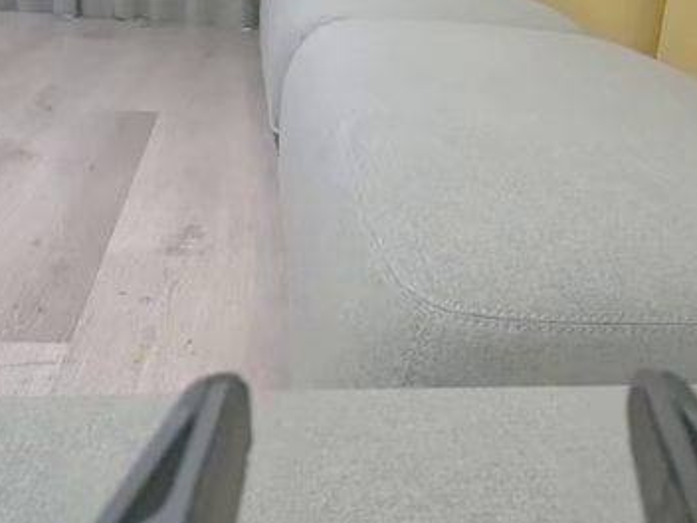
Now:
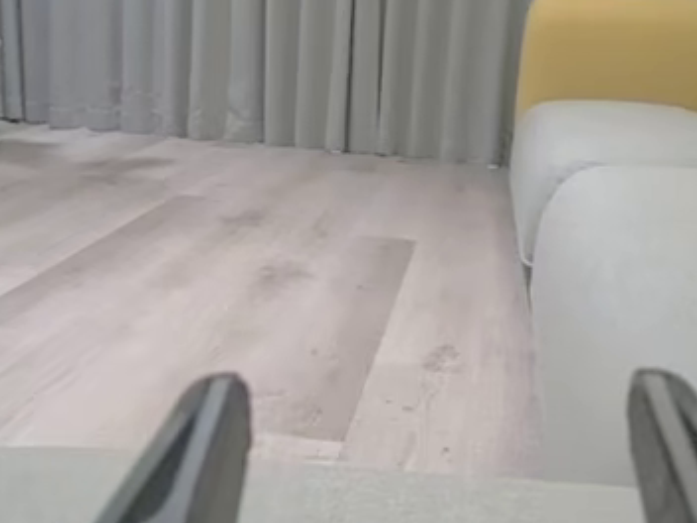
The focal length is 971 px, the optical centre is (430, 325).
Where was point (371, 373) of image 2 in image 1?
[103, 262]
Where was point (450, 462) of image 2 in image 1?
[193, 355]
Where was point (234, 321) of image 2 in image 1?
out of view
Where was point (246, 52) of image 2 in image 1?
out of view
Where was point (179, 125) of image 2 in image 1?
out of view
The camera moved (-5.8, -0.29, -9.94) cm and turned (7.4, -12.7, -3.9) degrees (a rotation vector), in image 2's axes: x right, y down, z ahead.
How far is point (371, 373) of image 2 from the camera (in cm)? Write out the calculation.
Same point in image 1: (103, 262)
Lens distortion: small
With the camera's turn undone = (103, 262) rotated by (-7.4, 12.7, 3.9) degrees = (330, 374)
Shift in x = 330 - 371 = -41 px
Pixels from centre = 330 - 430 = -100 px
Depth = (focal length × move right - pixels from centre × move ahead) / shift = (971 × (-5.8) - (-100) × (-9.94)) / (-41) = (-5631.8 - 994) / (-41) = -6625.8 / (-41) = 161.6 cm
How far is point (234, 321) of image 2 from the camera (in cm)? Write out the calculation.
Same point in image 1: out of view, so can't triangulate
Estimated depth ≈ 175.8 cm
